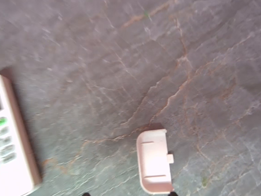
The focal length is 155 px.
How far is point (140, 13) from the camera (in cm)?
18.1
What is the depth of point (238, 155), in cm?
14.9
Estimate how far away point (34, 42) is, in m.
0.193
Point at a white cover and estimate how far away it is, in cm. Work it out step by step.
Location: (154, 160)
Edges: (138, 163), (173, 160)
Span in pixels = √((173 - 138)² + (163 - 160)²) = 35 px
True span ≈ 3.5 cm
Distance from the camera = focal length · true span / span in pixels = 155 · 3.5 / 35 = 15.5 cm
